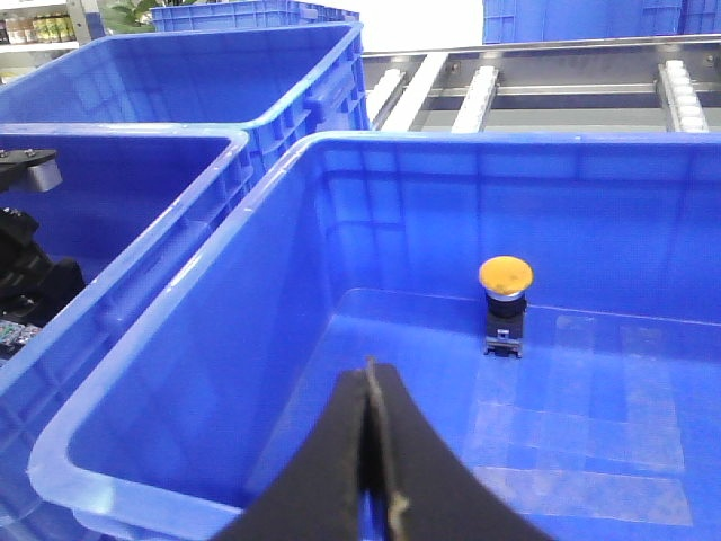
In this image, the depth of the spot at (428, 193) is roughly 44.8 centimetres.
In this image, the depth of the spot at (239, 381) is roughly 36.9 centimetres.
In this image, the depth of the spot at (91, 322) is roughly 32.1 centimetres.
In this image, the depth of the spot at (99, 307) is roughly 32.5 centimetres.
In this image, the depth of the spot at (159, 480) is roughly 29.9 centimetres.
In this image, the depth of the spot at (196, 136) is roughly 48.6 centimetres.
